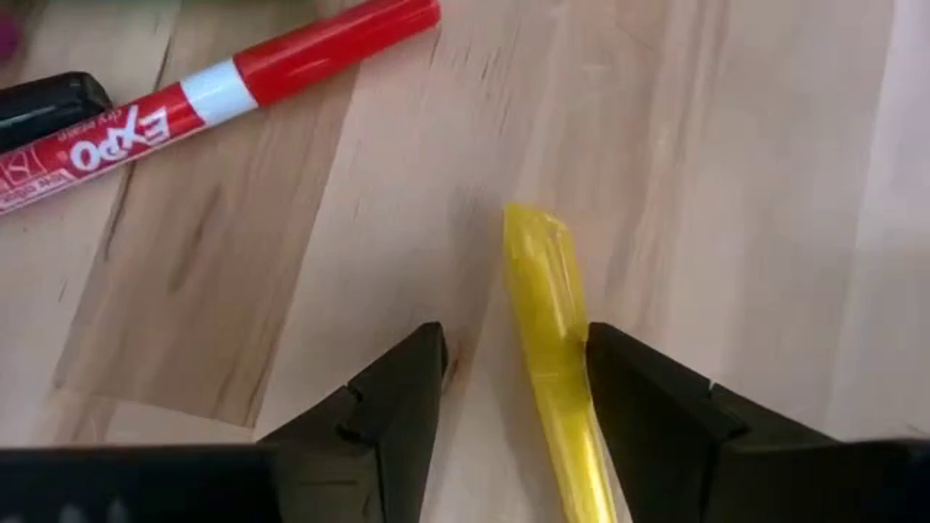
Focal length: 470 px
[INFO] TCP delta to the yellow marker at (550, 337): right by 0.004 m, up by 0.010 m and back by 0.016 m
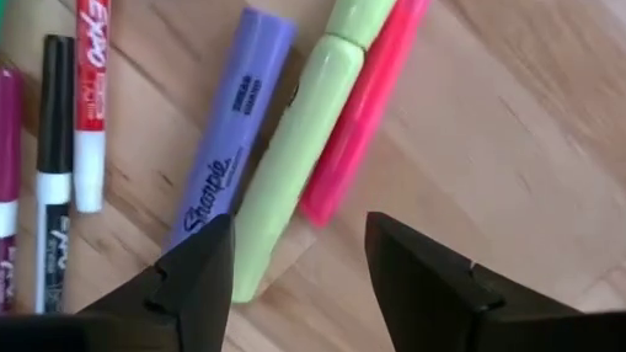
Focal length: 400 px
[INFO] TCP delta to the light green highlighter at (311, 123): right by 0.004 m, up by 0.022 m and forward by 0.027 m
